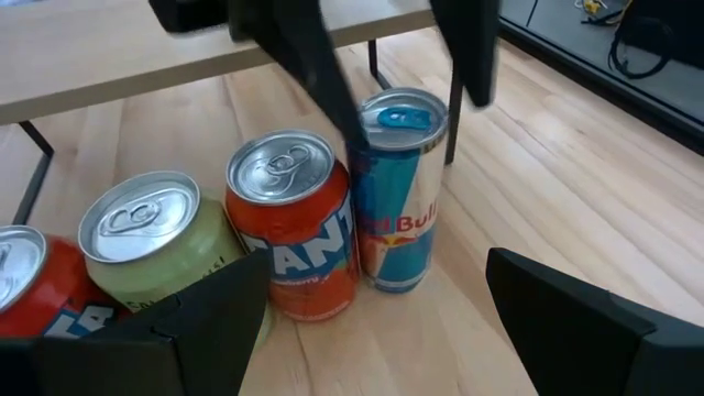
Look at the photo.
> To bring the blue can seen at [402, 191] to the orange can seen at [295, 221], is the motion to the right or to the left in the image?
Left
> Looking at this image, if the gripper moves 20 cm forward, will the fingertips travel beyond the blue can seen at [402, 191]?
Yes
